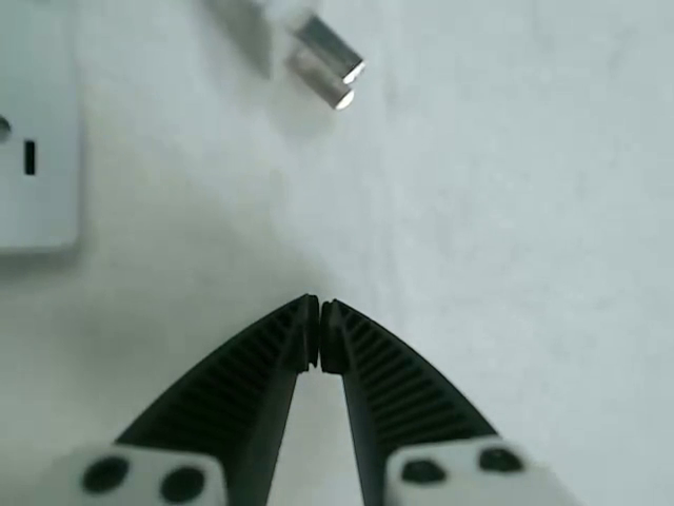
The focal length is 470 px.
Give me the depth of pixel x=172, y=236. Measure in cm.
11.7 cm

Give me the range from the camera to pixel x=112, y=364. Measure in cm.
12.5 cm

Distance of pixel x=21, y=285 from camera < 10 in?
yes

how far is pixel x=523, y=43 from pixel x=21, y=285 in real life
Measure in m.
0.134 m

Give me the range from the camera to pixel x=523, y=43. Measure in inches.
4.3 in

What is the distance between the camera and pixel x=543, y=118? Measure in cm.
11.4 cm

